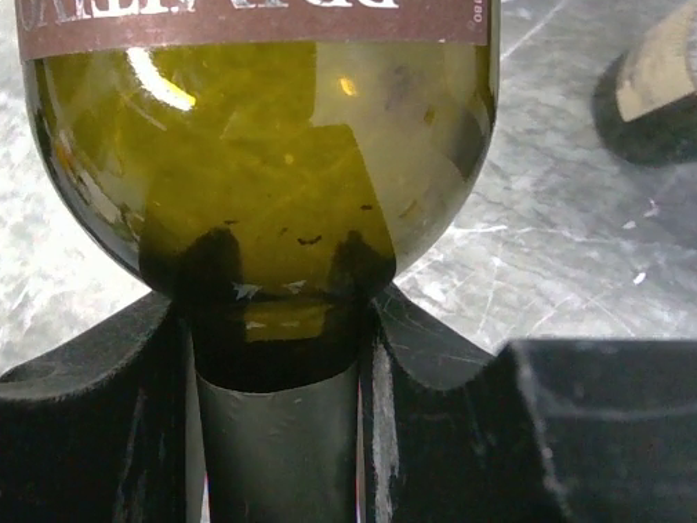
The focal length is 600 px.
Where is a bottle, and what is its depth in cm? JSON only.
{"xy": [261, 26], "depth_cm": 7.5}
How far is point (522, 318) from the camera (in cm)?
36.4
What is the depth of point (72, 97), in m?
0.084
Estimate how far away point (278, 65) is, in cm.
7.6
